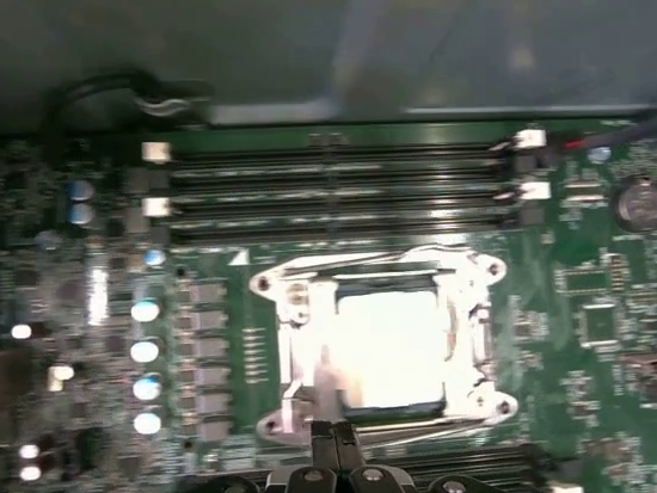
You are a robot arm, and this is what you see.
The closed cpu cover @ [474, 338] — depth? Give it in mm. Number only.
188
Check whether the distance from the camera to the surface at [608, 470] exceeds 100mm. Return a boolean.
true
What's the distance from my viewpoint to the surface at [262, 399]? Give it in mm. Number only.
183
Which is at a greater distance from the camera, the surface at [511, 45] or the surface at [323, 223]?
surface at [323, 223]
